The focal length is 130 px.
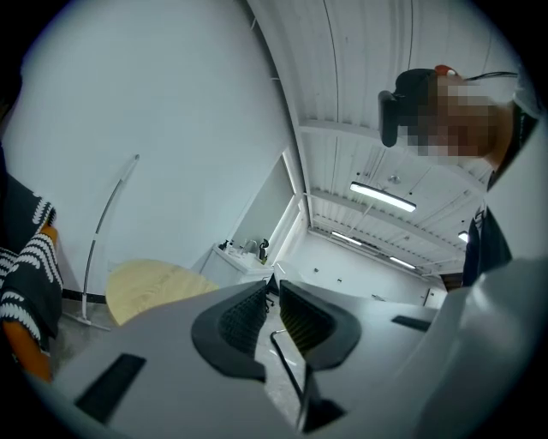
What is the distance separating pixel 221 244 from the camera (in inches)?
50.92

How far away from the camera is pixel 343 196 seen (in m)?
2.757

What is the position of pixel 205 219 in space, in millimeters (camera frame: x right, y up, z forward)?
(-600, 0, 1084)

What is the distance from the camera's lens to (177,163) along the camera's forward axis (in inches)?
28.01

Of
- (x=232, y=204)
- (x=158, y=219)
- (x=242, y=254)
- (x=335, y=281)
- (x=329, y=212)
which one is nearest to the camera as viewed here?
(x=158, y=219)

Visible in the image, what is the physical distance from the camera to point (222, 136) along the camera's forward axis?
2.994 ft

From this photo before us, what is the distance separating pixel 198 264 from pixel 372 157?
8.588 ft

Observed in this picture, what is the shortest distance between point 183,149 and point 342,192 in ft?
9.444

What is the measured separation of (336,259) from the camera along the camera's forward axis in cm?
462.2

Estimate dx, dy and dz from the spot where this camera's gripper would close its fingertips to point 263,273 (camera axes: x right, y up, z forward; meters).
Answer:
(-0.125, -0.591, 1.366)

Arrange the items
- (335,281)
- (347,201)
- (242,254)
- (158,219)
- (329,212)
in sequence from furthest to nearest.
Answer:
(335,281)
(329,212)
(347,201)
(242,254)
(158,219)

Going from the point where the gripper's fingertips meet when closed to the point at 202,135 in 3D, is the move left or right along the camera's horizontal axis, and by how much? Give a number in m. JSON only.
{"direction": "left", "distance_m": 0.519}

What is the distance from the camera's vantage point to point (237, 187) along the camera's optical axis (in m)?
1.285

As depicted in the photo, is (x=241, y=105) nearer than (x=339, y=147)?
Yes

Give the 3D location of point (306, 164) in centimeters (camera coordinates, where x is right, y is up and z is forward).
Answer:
(67.3, 111.0, 242.2)

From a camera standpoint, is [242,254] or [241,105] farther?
[242,254]

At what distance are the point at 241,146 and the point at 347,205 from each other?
8.495 ft

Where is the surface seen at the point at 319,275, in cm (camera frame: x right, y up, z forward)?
(179.2, -214.5, 460.2)

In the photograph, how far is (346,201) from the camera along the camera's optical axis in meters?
2.762

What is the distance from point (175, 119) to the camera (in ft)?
1.880

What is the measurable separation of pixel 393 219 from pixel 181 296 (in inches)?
142.37

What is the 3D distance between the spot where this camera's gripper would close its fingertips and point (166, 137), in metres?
0.982

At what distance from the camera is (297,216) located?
12.476ft

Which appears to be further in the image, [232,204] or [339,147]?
[339,147]

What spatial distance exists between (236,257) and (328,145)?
209.9 cm

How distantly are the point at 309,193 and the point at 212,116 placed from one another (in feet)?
8.711

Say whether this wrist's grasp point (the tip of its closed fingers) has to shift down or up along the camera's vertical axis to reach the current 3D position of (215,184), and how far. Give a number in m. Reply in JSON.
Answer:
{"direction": "up", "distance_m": 0.357}
